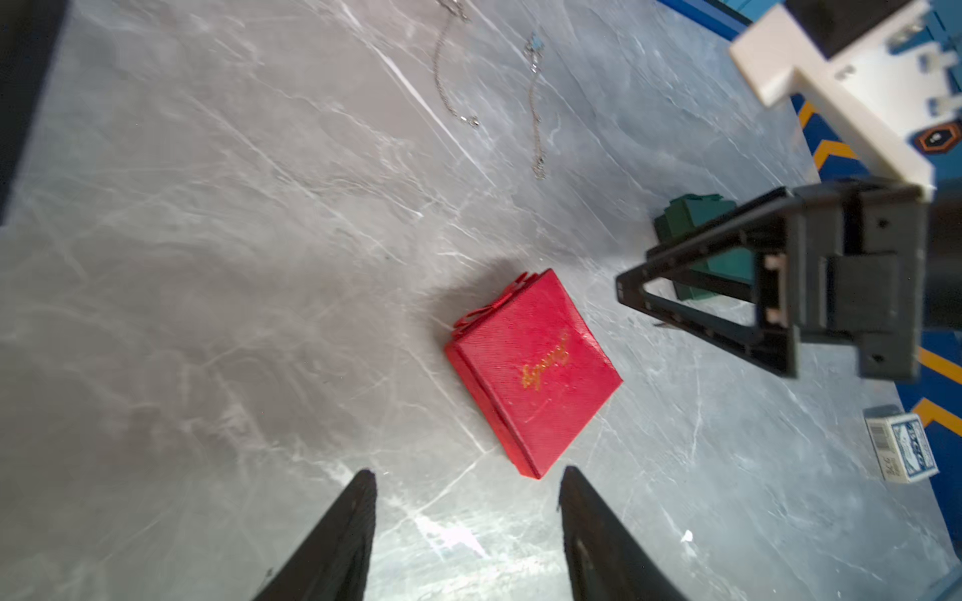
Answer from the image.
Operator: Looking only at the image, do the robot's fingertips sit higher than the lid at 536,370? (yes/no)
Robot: No
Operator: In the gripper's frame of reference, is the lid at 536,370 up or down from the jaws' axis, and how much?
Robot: 1.5 inches down
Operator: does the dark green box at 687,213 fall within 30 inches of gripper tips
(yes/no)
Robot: Yes
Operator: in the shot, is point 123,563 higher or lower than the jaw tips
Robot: Lower
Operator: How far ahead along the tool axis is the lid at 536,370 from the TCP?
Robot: About 3.8 inches
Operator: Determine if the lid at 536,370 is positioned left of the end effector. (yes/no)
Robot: No
